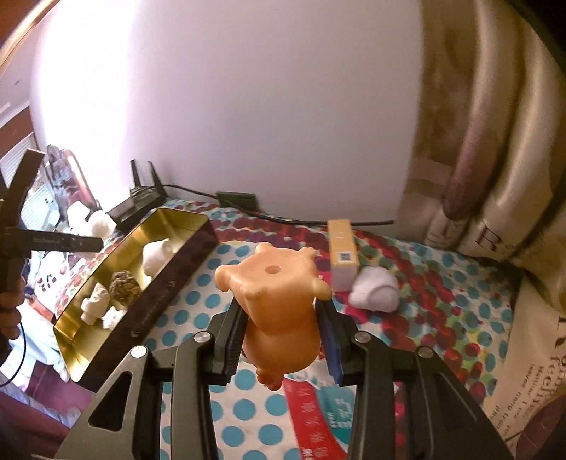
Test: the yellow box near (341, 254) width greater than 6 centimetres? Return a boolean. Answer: false
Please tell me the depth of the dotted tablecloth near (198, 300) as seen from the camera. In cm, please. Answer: 28.1 centimetres
